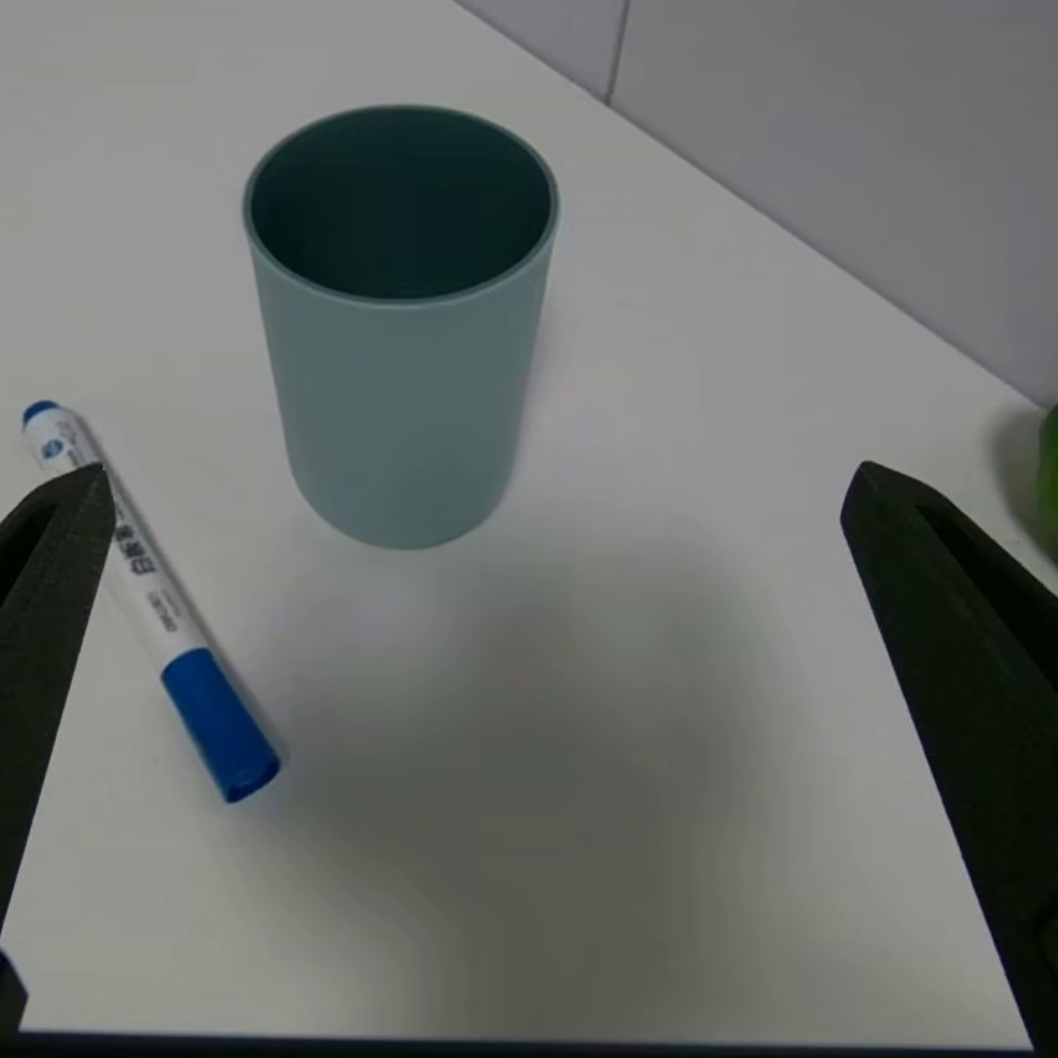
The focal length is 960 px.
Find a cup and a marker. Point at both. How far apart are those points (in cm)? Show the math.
Cup: at (398, 325), depth ≈ 20.9 cm
Marker: at (152, 604), depth ≈ 26.6 cm
Offset in the image plane ≈ 9.5 cm
Depth offset = 26.6 − 20.9 = 5.7 cm
Distance = √(offset in the image plane² + depth offset²) = √(9.5² + 5.7²) = 11.1 cm
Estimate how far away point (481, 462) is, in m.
0.27
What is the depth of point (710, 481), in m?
0.31
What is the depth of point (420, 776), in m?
0.25
